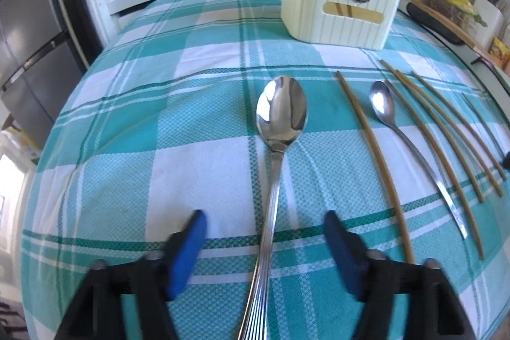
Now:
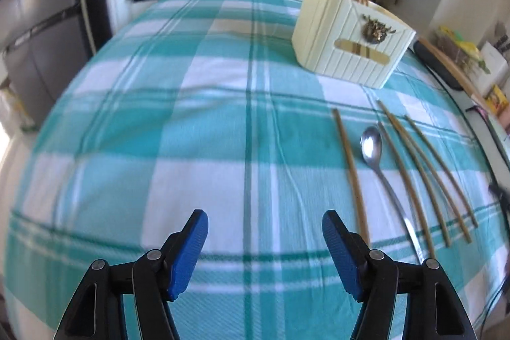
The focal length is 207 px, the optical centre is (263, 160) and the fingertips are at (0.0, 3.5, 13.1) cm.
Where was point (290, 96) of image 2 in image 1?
[288, 66]
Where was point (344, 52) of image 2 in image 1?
[335, 16]
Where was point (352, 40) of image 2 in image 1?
[340, 2]
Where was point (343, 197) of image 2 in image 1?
[361, 158]
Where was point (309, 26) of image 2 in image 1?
out of view
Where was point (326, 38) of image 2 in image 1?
[314, 5]
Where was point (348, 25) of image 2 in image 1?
out of view
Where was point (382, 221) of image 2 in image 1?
[409, 180]
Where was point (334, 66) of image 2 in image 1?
[328, 32]
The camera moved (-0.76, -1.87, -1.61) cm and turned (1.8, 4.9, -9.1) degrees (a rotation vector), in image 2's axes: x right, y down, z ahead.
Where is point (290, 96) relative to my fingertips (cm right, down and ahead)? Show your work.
Match in image 1: (288, 66)
Lens distortion: too large to triangulate
Estimated depth ≈ 23.7 cm
Right of the camera ≈ 3.2 cm
Down from the camera ≈ -7.6 cm
Offset = (right, down, depth) - fingertips = (3.2, -7.6, 23.7) - (0.0, 3.5, 13.1) = (3.2, -11.1, 10.6) cm
Between the fingers? no
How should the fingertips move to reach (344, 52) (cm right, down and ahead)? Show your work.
Match in image 1: (335, 16)
Lens distortion: too large to triangulate
Estimated depth ≈ 24.5 cm
Right of the camera ≈ 11.2 cm
Down from the camera ≈ -15.0 cm
Offset = (right, down, depth) - fingertips = (11.2, -15.0, 24.5) - (0.0, 3.5, 13.1) = (11.2, -18.5, 11.4) cm
Between the fingers? no
